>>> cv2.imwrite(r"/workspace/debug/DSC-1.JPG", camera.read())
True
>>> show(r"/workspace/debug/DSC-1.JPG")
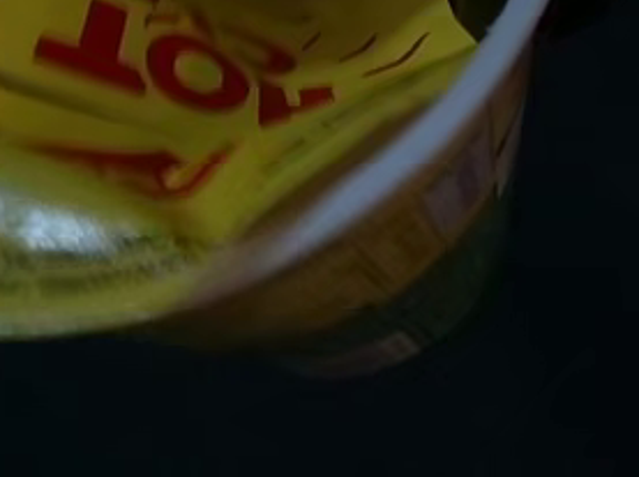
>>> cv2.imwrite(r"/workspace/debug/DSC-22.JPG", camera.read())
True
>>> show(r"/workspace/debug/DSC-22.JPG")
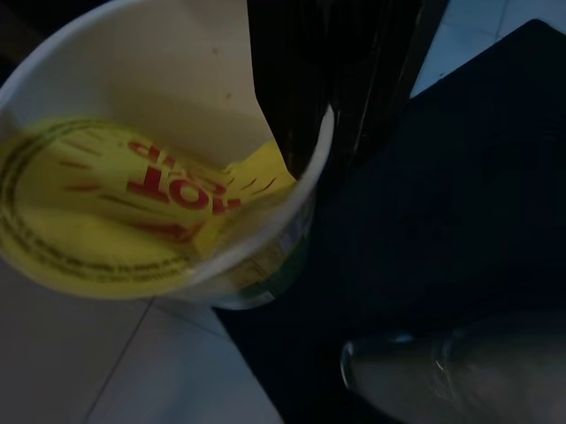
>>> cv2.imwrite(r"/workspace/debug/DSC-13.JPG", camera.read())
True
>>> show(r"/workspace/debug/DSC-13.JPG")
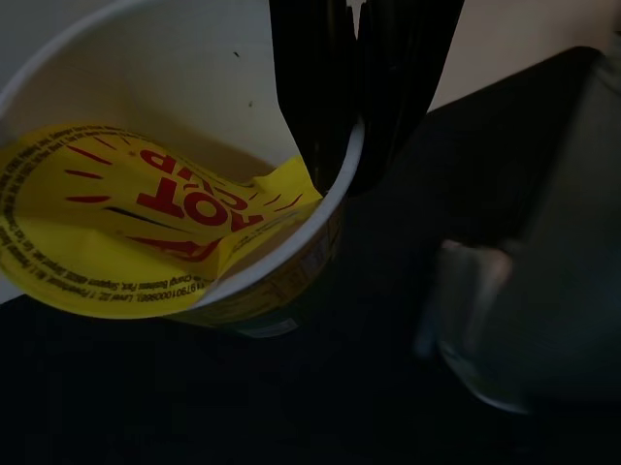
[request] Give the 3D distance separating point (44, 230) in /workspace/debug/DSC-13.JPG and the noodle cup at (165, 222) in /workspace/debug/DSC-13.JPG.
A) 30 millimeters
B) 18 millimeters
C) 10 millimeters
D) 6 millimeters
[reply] A)
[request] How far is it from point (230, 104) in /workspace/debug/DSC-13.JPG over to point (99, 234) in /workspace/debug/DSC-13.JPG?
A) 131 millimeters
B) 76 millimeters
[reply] B)
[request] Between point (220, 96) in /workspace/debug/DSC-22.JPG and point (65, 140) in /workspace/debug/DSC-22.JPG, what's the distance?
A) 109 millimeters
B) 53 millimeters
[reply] B)
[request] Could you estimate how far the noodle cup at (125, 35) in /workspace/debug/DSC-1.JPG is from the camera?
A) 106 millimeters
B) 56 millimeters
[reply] A)
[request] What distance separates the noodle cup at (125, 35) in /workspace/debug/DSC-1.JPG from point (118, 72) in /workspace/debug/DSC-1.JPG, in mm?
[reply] 6 millimeters
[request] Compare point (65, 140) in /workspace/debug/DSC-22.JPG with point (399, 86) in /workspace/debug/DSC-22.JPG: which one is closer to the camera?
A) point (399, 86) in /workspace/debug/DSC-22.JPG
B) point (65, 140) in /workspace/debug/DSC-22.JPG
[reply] A)
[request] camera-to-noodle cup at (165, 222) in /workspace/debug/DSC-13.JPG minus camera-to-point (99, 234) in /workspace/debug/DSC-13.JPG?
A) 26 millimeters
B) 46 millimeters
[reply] A)
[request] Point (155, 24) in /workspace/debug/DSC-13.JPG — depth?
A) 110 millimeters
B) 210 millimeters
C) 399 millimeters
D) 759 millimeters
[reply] A)
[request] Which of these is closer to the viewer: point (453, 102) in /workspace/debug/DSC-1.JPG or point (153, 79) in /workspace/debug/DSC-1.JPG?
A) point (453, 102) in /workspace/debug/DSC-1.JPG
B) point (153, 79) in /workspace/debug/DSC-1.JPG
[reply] A)
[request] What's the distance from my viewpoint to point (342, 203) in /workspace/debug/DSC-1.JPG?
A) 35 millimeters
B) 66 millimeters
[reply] B)
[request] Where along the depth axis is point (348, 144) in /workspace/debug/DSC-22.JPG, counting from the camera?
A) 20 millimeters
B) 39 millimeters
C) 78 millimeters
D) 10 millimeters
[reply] C)
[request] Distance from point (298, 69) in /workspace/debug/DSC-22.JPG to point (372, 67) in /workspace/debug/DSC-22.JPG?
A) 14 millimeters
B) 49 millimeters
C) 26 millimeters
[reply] A)
